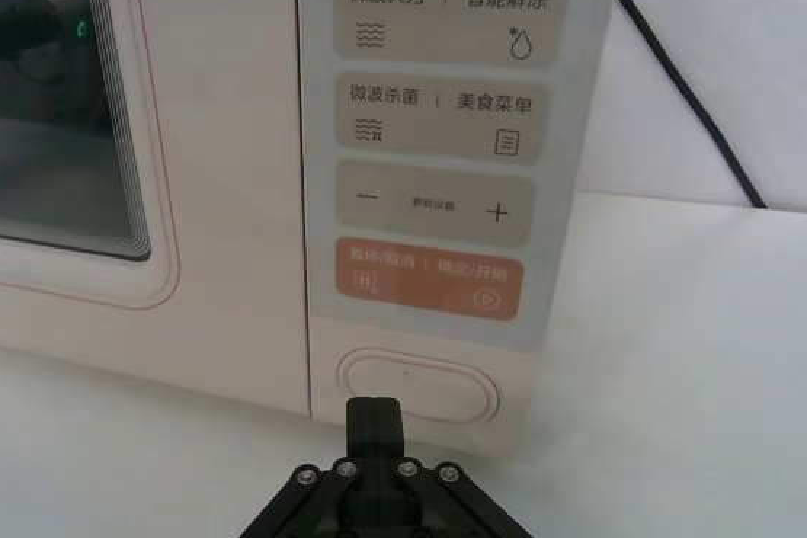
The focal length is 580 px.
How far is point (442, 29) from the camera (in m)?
0.147
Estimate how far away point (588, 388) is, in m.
0.263
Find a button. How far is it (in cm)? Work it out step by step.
Position in the image: (447, 393)
Opposite edges: (339, 373), (500, 402)
Span in the image = √((500 - 339)² + (402 - 373)²) = 164 px
True span ≈ 5.7 cm
Distance = focal length · true span / span in the image = 580 · 5.7 / 164 = 20.2 cm
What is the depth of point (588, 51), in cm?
14.0
